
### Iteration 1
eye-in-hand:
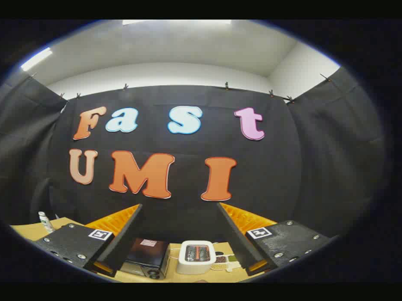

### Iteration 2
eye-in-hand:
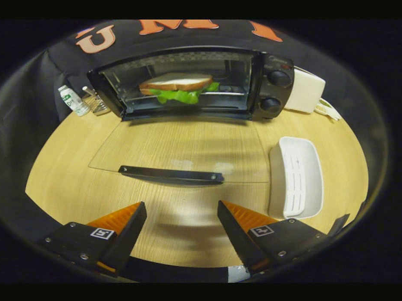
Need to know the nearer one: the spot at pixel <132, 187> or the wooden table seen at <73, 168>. The spot at pixel <132, 187> is closer.
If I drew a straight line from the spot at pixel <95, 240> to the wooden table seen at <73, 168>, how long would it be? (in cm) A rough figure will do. Looks like 36 cm.
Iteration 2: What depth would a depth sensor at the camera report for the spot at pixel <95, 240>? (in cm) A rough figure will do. 5 cm.
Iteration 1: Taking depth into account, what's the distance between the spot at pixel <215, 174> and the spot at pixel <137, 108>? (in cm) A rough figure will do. 79 cm
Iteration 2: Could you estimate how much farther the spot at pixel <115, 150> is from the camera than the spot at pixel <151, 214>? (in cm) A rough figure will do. 8 cm more distance.
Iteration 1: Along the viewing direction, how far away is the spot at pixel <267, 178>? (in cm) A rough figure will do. Approximately 91 cm.
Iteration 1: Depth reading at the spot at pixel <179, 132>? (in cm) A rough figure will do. About 92 cm from the camera.
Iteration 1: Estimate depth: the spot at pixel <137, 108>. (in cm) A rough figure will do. Around 95 cm.
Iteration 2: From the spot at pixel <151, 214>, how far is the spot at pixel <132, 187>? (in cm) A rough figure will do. ~7 cm
